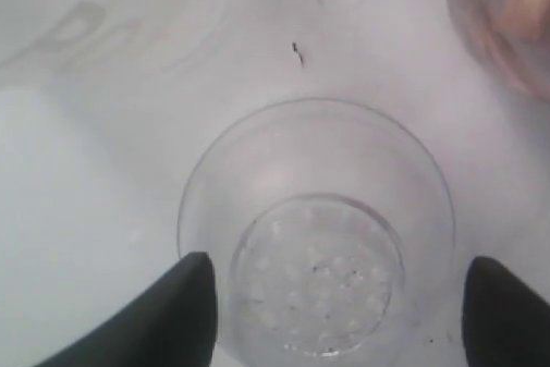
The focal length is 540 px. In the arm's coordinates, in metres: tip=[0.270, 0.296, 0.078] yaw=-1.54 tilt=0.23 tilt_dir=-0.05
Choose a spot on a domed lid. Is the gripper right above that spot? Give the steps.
Domed lid: pixel (315, 251)
Where the gripper would land: (333, 238)
Error right in the picture ≈ -0.006 m
Error up in the picture ≈ -0.004 m
Picture right, in the arm's axes = (cos(yaw), sin(yaw)) = (cos(-1.54), sin(-1.54)) = (0.031, -1.000)
Picture up, in the arm's axes = (-sin(yaw), cos(yaw)) = (1.000, 0.031)
Move = error right × picture right + error up × picture up = -0.006 × (0.031, -1.000) + (-0.004) × (1.000, 0.031) = (-0.004, 0.006) m
Goal = tip + move = (0.270, 0.296) + (-0.004, 0.006) = (0.266, 0.302) m
Distance to move = √((-0.004)² + 0.006²) = 0.007 m
Lined up (within 0.02 m)? 0.007 < 0.02, so yes
